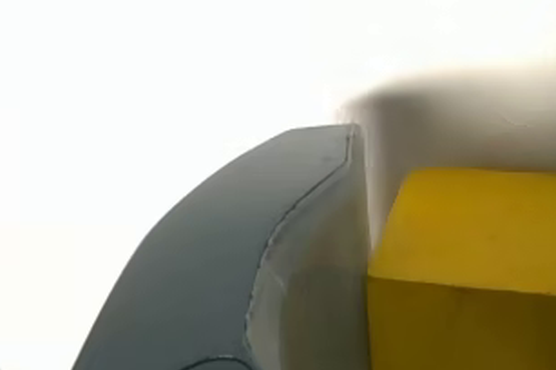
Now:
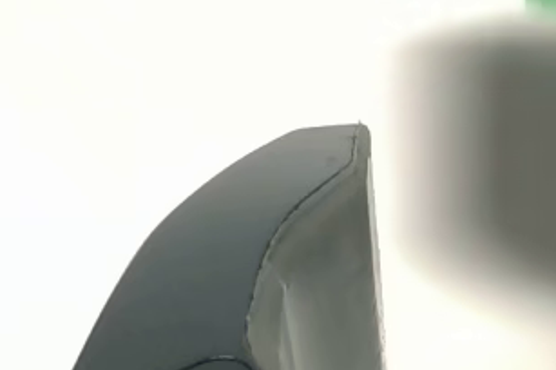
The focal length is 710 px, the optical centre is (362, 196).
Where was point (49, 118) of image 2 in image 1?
out of view
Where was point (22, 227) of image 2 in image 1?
out of view
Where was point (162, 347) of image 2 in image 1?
on the gripper
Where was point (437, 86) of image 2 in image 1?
out of view
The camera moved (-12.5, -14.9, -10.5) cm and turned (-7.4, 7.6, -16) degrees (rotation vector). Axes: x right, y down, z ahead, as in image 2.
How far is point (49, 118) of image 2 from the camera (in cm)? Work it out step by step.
In image 1: out of view, so can't triangulate
Depth by eye ≈ 25.0 cm
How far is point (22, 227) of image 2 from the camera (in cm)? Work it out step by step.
In image 1: out of view, so can't triangulate
Depth by eye ≈ 28.8 cm
